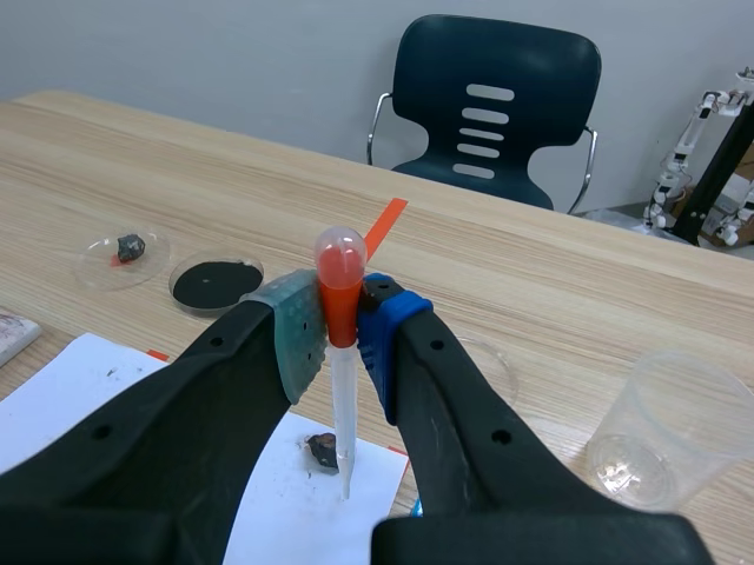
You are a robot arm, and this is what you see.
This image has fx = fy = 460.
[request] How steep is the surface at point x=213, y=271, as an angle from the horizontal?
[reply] 1°
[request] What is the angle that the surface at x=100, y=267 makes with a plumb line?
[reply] 89°
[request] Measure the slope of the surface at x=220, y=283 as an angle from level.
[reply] 4°
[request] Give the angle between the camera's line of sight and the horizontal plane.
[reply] 43°
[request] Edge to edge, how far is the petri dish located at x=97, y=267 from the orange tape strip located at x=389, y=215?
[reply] 21.0 cm
